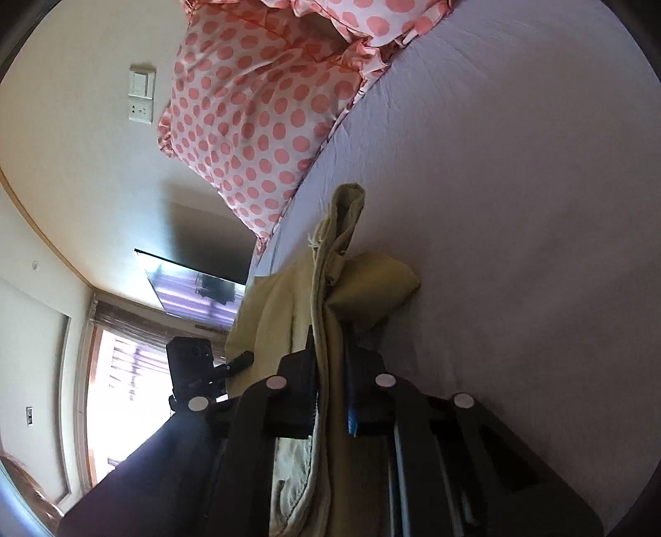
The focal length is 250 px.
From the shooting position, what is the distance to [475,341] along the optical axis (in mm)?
78

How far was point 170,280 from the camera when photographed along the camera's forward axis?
1090mm

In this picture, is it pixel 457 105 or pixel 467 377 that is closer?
pixel 467 377

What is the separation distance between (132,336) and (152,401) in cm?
131.0

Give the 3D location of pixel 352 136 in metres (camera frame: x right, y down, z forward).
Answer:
(0.025, -0.151, 0.263)

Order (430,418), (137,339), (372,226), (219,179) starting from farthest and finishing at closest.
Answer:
1. (137,339)
2. (219,179)
3. (372,226)
4. (430,418)

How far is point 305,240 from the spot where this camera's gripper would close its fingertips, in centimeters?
19.2

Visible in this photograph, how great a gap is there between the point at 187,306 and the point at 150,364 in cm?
293.0

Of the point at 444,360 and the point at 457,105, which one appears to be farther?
the point at 457,105

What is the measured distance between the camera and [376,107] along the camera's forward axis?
0.22m

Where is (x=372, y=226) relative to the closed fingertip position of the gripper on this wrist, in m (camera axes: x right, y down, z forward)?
(0.028, -0.065, 0.040)

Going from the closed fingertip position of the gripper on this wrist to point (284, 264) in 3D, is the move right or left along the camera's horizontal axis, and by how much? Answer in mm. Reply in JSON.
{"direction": "left", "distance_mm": 68}

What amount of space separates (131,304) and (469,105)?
367.5 cm

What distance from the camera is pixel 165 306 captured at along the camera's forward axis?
1613mm

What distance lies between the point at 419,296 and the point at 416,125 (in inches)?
4.71

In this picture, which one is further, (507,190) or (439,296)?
(439,296)

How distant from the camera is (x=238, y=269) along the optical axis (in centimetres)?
106.5

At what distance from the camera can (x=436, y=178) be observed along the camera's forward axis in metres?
0.12

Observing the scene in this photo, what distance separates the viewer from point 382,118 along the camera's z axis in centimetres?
20.3

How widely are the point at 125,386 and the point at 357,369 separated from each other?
4.87m

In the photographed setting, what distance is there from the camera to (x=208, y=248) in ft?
3.62

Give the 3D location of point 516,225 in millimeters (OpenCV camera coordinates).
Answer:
(67, -16, 73)

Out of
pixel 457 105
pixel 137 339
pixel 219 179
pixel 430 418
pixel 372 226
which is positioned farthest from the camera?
pixel 137 339

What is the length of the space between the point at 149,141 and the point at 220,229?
0.48 m

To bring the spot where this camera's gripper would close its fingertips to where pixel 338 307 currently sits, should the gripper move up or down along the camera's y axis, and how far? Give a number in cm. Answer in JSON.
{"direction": "up", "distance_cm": 1.9}

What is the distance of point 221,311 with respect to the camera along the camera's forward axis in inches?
59.42

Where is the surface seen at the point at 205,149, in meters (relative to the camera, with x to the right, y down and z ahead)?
(-0.273, -0.262, 0.465)
